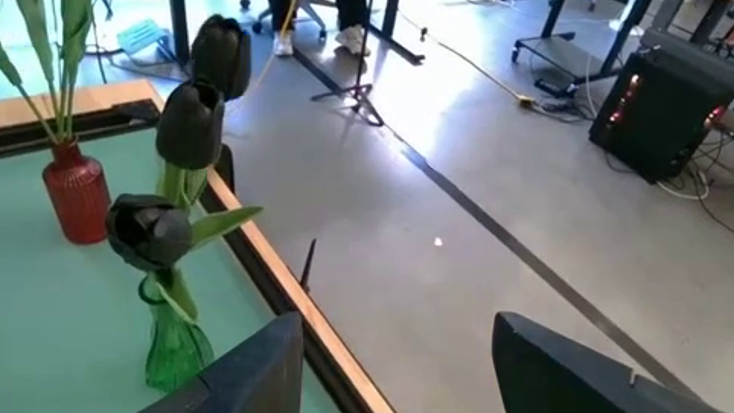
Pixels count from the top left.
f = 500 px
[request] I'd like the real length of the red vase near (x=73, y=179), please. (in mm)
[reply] 120
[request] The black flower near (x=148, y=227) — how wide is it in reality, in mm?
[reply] 36
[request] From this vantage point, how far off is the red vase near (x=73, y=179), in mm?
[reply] 520
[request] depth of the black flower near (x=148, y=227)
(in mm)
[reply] 200
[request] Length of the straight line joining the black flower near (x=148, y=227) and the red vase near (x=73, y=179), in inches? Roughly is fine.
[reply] 16
